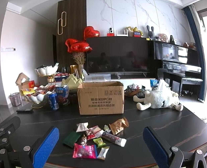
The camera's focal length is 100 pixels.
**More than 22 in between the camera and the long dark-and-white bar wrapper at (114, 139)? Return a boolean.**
false

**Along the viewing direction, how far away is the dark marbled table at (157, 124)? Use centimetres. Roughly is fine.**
The depth is 41 cm.

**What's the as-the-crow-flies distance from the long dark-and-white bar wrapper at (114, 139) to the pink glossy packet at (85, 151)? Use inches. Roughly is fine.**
They're about 4 in apart.

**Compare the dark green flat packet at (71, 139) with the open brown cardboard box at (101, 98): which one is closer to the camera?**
Pretty sure it's the dark green flat packet.

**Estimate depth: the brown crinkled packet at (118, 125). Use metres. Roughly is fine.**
Looks like 0.38 m.

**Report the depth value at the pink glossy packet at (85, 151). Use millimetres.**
264 mm, roughly.

